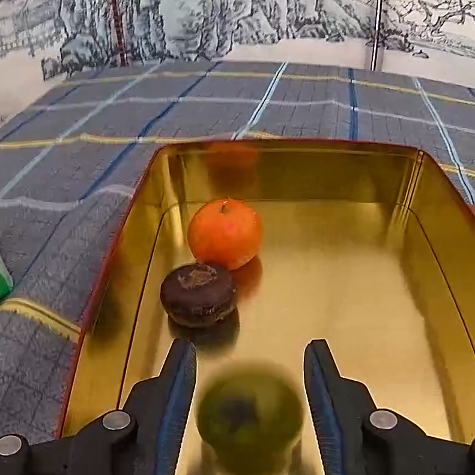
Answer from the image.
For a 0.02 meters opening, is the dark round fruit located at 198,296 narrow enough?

nope

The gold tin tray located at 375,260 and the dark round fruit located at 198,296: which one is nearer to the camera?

The dark round fruit is the nearer one.

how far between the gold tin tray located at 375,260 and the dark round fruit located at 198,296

About 11.1 centimeters apart.

